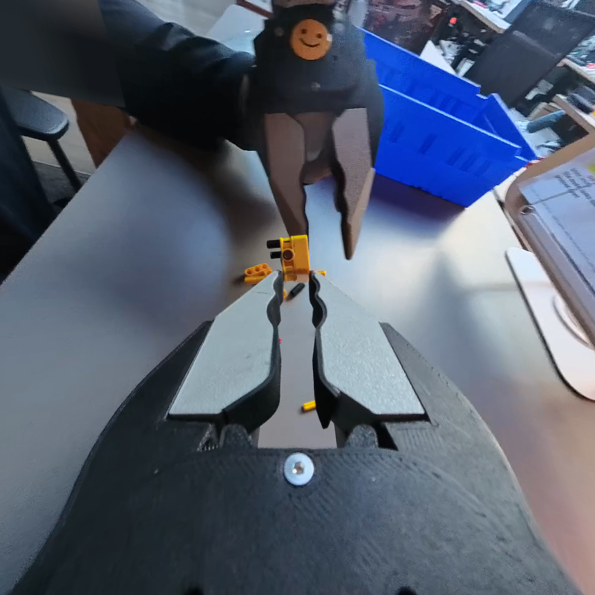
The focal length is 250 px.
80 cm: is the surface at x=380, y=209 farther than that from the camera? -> nope
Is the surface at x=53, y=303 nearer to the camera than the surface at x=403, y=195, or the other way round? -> the surface at x=53, y=303
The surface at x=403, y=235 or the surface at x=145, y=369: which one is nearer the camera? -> the surface at x=145, y=369
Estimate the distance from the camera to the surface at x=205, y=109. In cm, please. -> approximately 26.9 cm
